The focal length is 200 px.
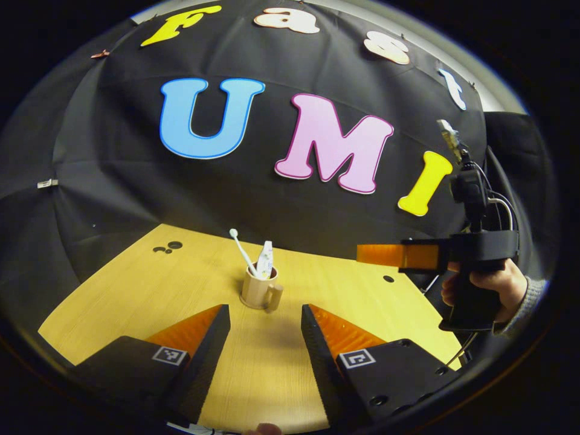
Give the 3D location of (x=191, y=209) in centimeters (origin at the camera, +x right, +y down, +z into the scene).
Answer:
(-35.9, -3.3, 64.5)

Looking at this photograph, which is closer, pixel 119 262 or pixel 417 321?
pixel 119 262

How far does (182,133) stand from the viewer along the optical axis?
0.471 m

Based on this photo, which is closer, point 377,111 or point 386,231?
point 377,111

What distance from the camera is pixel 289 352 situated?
1.030ft

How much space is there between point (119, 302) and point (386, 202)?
34.92 inches

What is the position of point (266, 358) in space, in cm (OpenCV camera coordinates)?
(-3.6, 31.9, 28.6)

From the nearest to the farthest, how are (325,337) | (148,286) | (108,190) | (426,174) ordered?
(325,337) < (148,286) < (108,190) < (426,174)

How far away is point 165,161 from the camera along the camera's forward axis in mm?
519

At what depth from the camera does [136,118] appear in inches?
16.22

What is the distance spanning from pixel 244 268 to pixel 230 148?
1.389 ft

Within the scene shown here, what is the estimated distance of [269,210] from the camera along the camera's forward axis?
0.651 meters

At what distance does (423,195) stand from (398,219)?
163 millimetres

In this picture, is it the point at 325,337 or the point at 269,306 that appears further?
the point at 269,306

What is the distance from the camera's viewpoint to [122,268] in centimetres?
37.0

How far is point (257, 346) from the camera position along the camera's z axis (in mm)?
313

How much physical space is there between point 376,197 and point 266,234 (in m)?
0.433

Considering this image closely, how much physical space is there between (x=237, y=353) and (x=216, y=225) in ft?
1.725

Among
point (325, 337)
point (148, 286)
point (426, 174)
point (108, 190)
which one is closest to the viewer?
point (325, 337)

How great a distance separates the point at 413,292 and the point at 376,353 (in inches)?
32.73

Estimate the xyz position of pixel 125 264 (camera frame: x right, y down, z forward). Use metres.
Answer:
(-0.466, 0.153, 0.391)

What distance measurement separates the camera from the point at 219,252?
24.81 inches

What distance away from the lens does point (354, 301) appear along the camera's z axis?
544 millimetres
